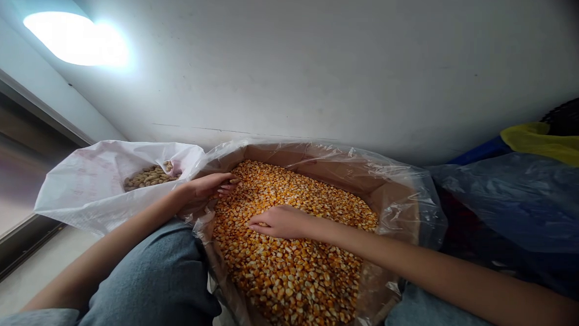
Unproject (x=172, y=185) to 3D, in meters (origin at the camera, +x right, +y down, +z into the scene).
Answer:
(-0.242, 0.063, 0.274)

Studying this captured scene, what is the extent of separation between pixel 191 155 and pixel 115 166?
0.729ft

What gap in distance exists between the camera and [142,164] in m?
0.44

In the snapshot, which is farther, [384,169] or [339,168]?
[339,168]

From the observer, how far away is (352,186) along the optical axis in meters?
0.54

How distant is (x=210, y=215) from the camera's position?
0.28 m

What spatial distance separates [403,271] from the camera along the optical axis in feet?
0.66

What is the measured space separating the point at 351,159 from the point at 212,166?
14.15 inches

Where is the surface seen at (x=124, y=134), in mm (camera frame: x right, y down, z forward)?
(-657, -156, 487)

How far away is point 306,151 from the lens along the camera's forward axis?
488 mm

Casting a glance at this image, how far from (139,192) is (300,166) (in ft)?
1.47

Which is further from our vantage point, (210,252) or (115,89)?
(115,89)

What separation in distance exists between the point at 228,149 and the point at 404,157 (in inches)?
19.51

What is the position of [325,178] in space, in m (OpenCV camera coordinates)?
(0.114, 0.070, 0.562)

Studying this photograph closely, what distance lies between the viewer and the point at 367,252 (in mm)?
216

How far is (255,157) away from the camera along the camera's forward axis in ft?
1.55

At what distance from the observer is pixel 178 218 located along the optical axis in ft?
0.81

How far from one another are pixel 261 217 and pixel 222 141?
381mm

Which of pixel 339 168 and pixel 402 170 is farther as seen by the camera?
pixel 339 168

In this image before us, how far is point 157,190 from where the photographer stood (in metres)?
0.26

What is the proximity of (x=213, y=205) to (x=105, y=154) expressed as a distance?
1.353ft
